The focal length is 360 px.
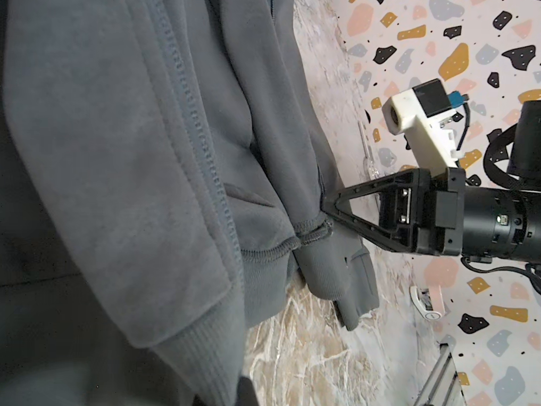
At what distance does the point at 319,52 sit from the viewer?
0.581 m

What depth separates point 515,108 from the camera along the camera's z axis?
673 millimetres

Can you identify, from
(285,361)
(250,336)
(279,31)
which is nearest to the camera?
(250,336)

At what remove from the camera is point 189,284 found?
3.34 inches

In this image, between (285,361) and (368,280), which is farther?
(368,280)

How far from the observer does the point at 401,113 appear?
0.336 meters

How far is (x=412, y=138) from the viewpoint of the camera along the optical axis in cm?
33.8

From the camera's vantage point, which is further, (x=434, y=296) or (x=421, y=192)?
(x=434, y=296)

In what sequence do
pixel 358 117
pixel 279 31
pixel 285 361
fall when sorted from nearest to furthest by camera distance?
1. pixel 285 361
2. pixel 279 31
3. pixel 358 117

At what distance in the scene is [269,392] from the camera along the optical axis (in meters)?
0.252

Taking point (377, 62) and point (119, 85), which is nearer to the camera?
point (119, 85)

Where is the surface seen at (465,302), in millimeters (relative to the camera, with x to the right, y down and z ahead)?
(339, 165, 693)

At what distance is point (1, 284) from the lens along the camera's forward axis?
11.3cm

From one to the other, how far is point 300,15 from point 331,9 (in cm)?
21.7

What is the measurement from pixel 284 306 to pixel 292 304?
0.014 m

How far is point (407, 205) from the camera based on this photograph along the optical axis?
31.5cm

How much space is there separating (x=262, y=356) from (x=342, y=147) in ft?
1.127

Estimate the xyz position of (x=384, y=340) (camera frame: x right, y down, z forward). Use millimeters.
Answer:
(133, 156, 457)

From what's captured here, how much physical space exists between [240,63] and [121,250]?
0.215 metres

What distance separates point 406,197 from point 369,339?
0.179 meters

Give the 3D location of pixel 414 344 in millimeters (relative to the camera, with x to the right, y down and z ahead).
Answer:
(201, 188, 547)

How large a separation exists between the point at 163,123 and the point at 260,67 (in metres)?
0.203

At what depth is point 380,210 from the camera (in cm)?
34.7
